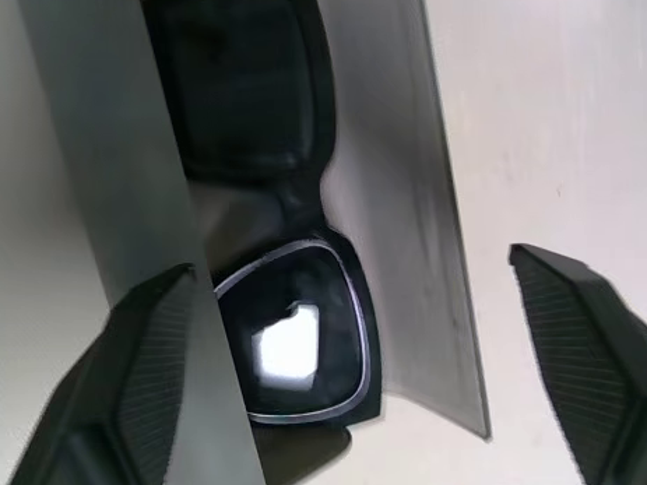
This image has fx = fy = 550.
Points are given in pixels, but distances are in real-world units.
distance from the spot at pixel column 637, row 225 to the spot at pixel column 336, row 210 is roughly 20 cm
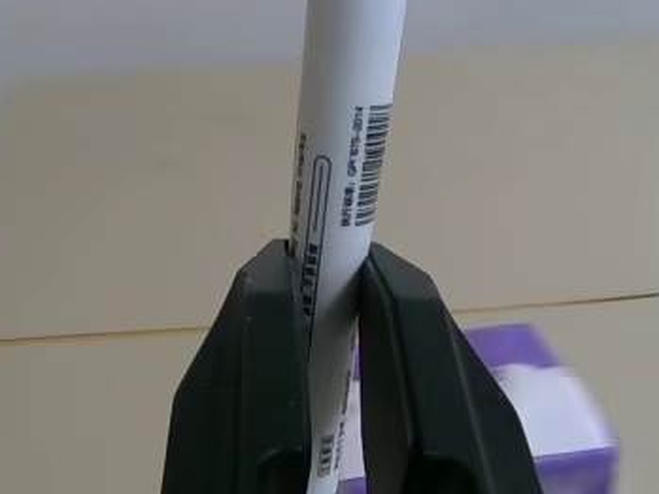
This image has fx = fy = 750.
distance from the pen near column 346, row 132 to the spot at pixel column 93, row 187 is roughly 57 cm
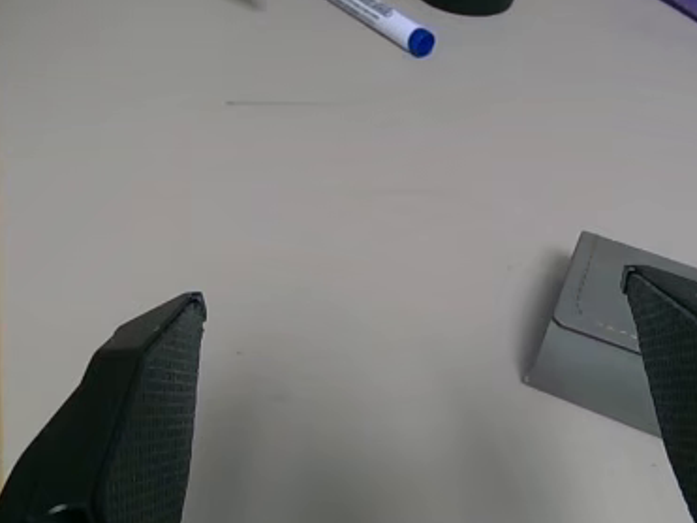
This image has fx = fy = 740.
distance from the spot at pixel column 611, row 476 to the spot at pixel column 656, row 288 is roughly 11 cm
